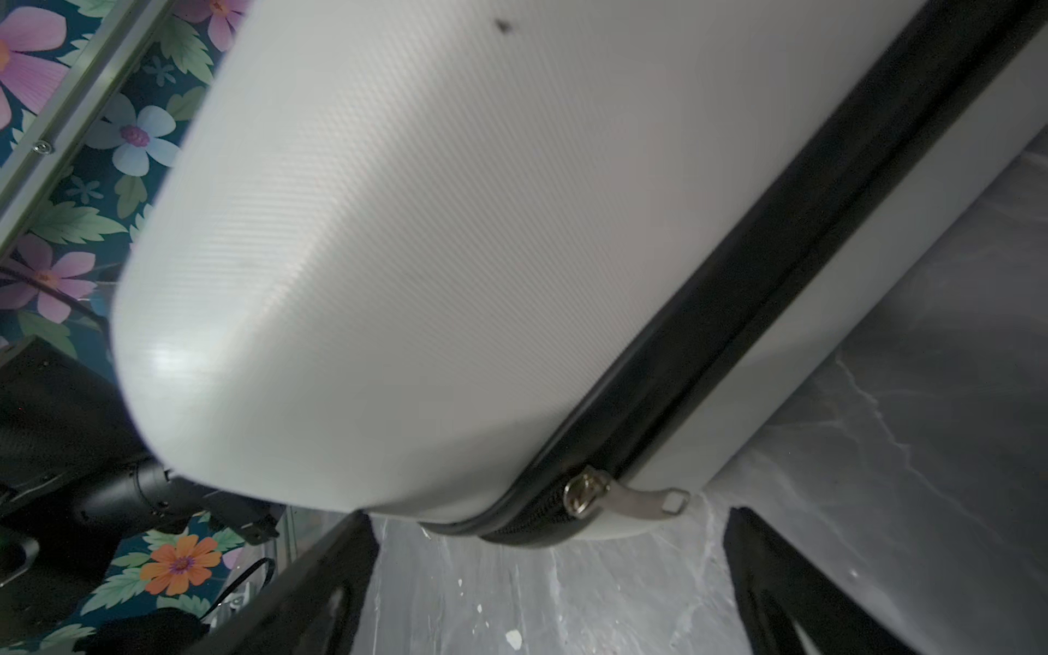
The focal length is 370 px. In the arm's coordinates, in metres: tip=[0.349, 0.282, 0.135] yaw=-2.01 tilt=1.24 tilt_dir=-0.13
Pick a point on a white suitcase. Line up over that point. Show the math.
White suitcase: at (518, 237)
Spot straight below the gripper: (718, 562)
Gap right in the picture: about 0.039 m (measured parallel to the ground, though from here the point appears left of the landing spot)
Gap up in the picture: about 0.030 m
Picture right, in the arm's axes = (cos(yaw), sin(yaw)) = (cos(-2.01), sin(-2.01)) = (-0.425, -0.905)
Picture up, in the arm's axes = (-sin(yaw), cos(yaw)) = (0.905, -0.425)
Move = gap right * picture right + gap up * picture up = 0.039 * (-0.425, -0.905) + 0.030 * (0.905, -0.425) = (0.011, -0.048) m
Target = tip + move = (0.349, 0.282) + (0.011, -0.048) = (0.360, 0.234) m
Length of the move = sqrt(0.011^2 + (-0.048)^2) = 0.049 m
Already lined up (within 0.02 m)? 0.049 >= 0.02, so no
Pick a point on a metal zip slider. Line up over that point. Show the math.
Metal zip slider: at (595, 489)
Spot straight below the gripper: (718, 562)
Gap right in the picture: about 0.006 m (measured parallel to the ground, though from here the point appears left of the landing spot)
Gap up in the picture: about 0.010 m
Picture right, in the arm's axes = (cos(yaw), sin(yaw)) = (cos(-2.01), sin(-2.01)) = (-0.425, -0.905)
Picture up, in the arm's axes = (-sin(yaw), cos(yaw)) = (0.905, -0.425)
Move = gap right * picture right + gap up * picture up = 0.006 * (-0.425, -0.905) + 0.010 * (0.905, -0.425) = (0.007, -0.010) m
Target = tip + move = (0.349, 0.282) + (0.007, -0.010) = (0.356, 0.272) m
Length of the move = sqrt(0.007^2 + (-0.010)^2) = 0.012 m
Already lined up (within 0.02 m)? 0.012 < 0.02, so yes
